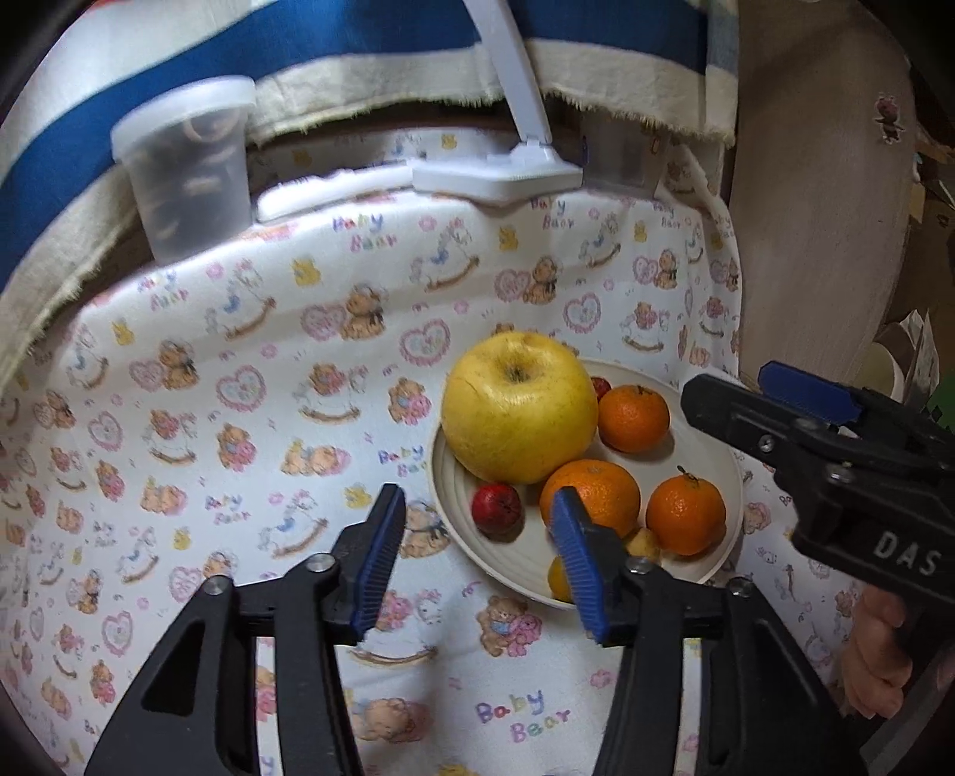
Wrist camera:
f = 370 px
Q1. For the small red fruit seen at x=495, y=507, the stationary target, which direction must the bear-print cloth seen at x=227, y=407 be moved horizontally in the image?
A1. right

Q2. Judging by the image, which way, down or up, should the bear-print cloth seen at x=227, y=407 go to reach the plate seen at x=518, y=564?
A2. down

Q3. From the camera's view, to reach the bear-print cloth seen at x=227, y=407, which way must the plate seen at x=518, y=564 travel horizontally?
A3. left

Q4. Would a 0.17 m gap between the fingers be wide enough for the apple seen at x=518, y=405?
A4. yes

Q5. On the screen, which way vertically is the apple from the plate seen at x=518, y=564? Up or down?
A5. up

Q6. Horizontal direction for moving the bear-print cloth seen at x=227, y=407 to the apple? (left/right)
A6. right

